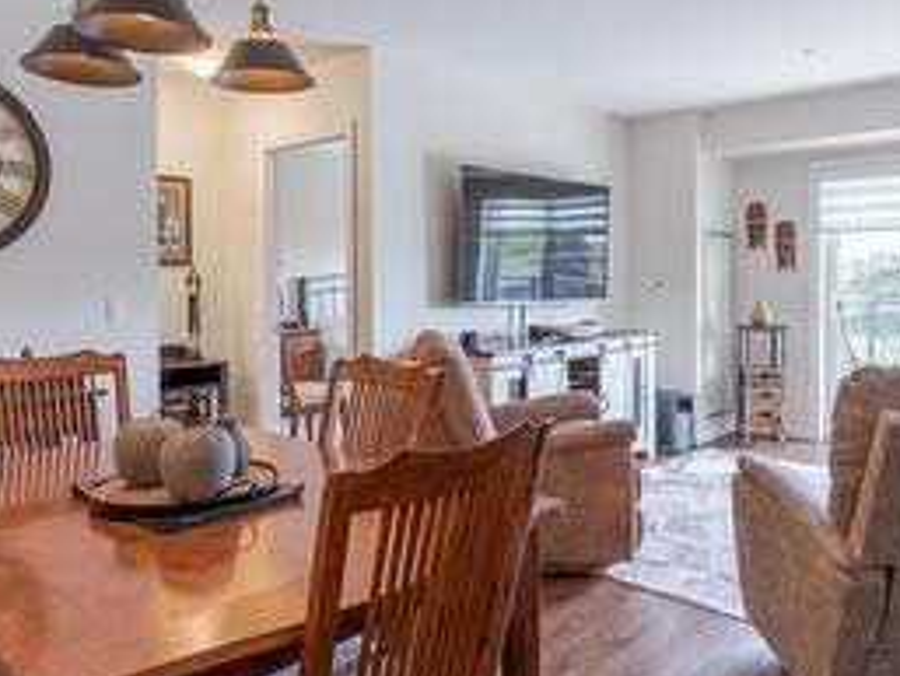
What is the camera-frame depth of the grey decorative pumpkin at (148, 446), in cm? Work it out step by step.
Edges: (146, 415), (146, 487)
Actual size across the view ≈ 16.3 cm
Size in pixels = 487 − 415 = 72 px
Focal length ≈ 820 px
Depth = focal length × actual size / size in pixels = 820 × 16.3 / 72 = 185.6 cm
